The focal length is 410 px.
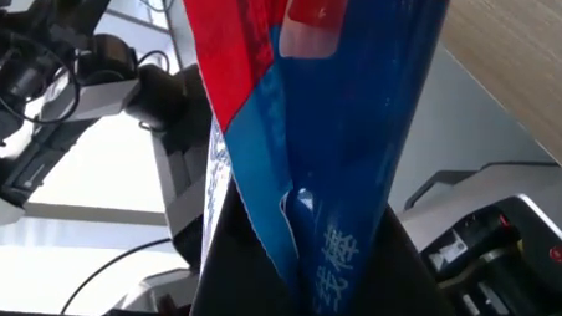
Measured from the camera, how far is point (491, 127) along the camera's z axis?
1.014 metres

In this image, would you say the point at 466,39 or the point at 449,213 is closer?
the point at 466,39

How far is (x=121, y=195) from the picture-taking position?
6.865 feet

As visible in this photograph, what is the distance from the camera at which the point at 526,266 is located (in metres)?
0.894

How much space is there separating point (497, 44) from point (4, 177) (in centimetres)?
67.8

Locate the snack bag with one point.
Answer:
[325,82]

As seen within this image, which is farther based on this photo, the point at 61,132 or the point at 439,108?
the point at 439,108

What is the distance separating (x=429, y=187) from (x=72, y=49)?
93.5 centimetres

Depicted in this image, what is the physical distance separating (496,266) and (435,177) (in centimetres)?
26.2

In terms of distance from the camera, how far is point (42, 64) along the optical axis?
19.03 inches

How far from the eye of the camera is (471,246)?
3.274 feet

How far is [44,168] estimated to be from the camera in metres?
0.599

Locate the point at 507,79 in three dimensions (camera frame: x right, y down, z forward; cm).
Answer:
(21.0, -7.4, 38.5)

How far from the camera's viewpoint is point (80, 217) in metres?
1.875

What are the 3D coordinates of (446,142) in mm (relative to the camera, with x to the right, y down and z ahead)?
(438, -43, 1101)

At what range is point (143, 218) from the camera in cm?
207.3

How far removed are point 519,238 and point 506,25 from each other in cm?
67.9

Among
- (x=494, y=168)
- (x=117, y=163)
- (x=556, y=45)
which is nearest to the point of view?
(x=556, y=45)
